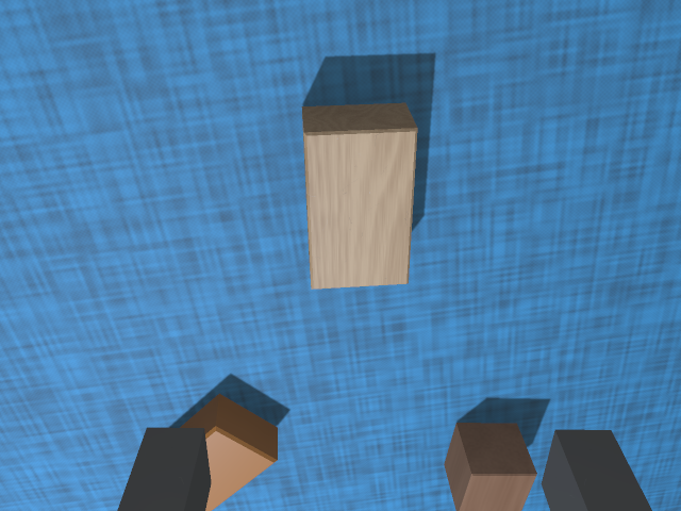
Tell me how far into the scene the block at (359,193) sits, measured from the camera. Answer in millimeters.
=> 222 mm
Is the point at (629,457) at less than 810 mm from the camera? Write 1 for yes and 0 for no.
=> 1
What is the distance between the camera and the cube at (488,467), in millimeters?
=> 307 mm
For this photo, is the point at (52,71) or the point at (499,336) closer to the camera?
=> the point at (52,71)
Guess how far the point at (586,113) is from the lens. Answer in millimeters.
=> 240 mm
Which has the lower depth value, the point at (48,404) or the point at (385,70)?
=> the point at (385,70)
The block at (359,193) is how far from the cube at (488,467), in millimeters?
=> 165 mm
